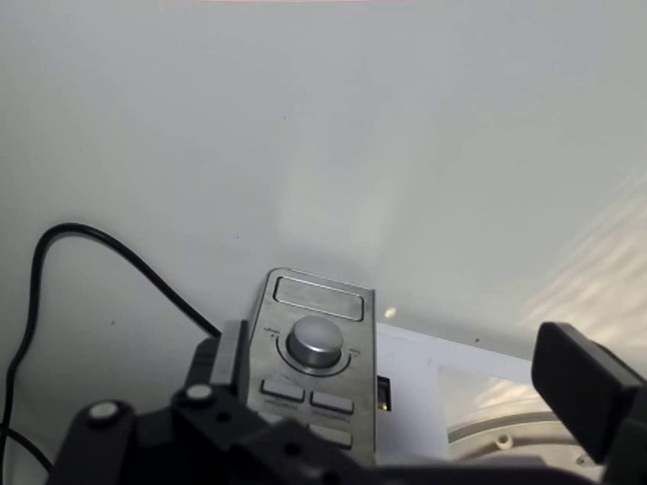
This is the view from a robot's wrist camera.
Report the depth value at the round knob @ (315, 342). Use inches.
11.9 in
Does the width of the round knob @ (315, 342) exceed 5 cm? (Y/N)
N
